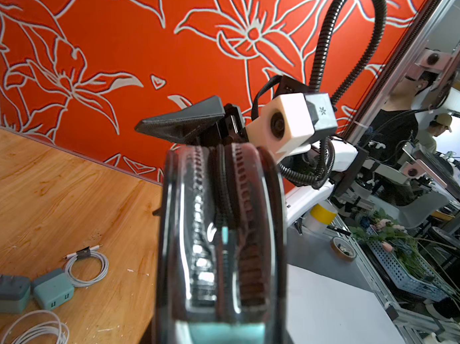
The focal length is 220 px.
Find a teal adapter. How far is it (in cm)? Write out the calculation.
Position in the image: (53, 293)
Edges: (43, 275), (60, 305)
Apparent span = √((60 - 43)² + (305 - 275)²) = 34 px
True span ≈ 5.0 cm
Distance from the camera = focal length × true span / apparent span = 220 × 5.0 / 34 = 32.4 cm
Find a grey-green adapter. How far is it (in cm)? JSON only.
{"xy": [7, 293], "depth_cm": 29.3}
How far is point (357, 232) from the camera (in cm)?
123.8
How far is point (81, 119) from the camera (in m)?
0.68
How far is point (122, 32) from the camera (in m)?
0.57
